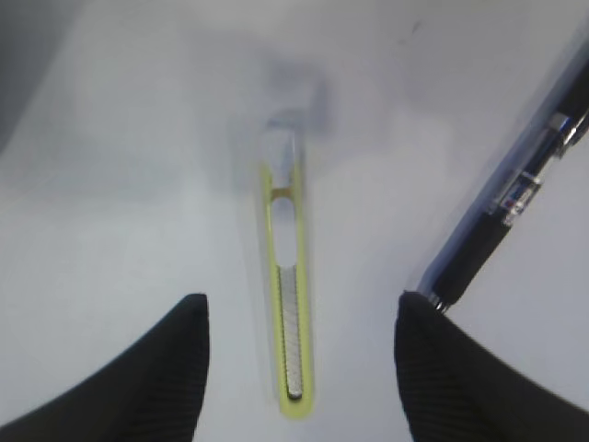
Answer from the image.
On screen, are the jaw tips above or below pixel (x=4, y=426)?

above

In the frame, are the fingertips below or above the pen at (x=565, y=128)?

below

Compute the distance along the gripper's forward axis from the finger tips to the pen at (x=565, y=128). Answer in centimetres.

6.5

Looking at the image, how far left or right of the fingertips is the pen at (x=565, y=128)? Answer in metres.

right 0.096

